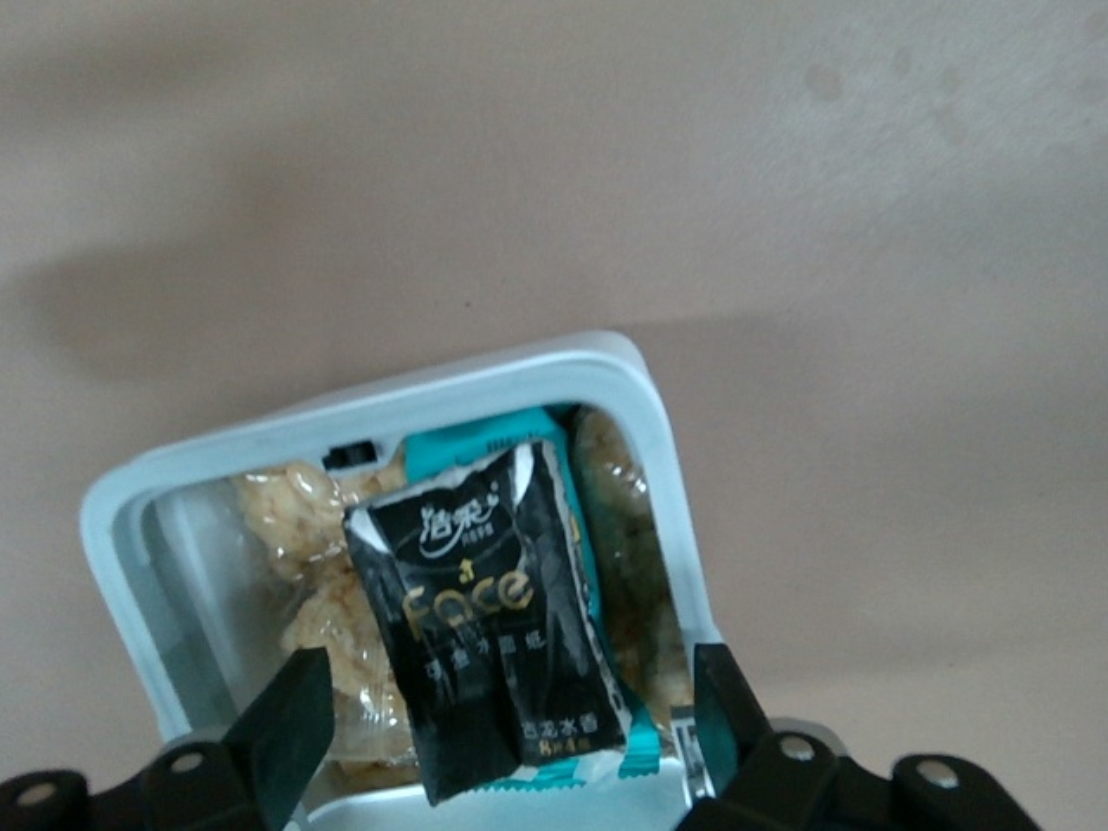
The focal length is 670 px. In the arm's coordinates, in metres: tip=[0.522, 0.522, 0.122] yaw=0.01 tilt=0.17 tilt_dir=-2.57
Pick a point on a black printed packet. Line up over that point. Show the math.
Black printed packet: at (494, 624)
Where the gripper would land: (514, 662)
Offset right in the picture ≈ -0.003 m
Offset up in the picture ≈ 0.015 m
Picture right, in the arm's axes = (cos(yaw), sin(yaw)) = (cos(0.01), sin(0.01)) = (1.000, 0.010)
Picture up, in the arm's axes = (-sin(yaw), cos(yaw)) = (-0.010, 1.000)
Move = offset right × picture right + offset up × picture up = -0.003 × (1.000, 0.010) + 0.015 × (-0.010, 1.000) = (-0.003, 0.015) m
New position = tip + move = (0.522, 0.522) + (-0.003, 0.015) = (0.519, 0.537) m
Length of the move = √((-0.003)² + 0.015²) = 0.015 m
Lined up to begin with (within 0.02 m)? 0.015 < 0.02, so yes
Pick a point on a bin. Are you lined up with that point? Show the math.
Bin: at (120, 520)
Where the gripper would land: (514, 662)
Offset right in the picture ≈ -0.103 m
Offset up in the picture ≈ 0.033 m
Picture right, in the arm's axes = (cos(yaw), sin(yaw)) = (cos(0.01), sin(0.01)) = (1.000, 0.010)
Picture up, in the arm's axes = (-sin(yaw), cos(yaw)) = (-0.010, 1.000)
Move = offset right × picture right + offset up × picture up = -0.103 × (1.000, 0.010) + 0.033 × (-0.010, 1.000) = (-0.103, 0.032) m
New position = tip + move = (0.522, 0.522) + (-0.103, 0.032) = (0.419, 0.554) m
Length of the move = √((-0.103)² + 0.032²) = 0.108 m
Lined up (within 0.02 m)? 0.108 ≥ 0.02, so no
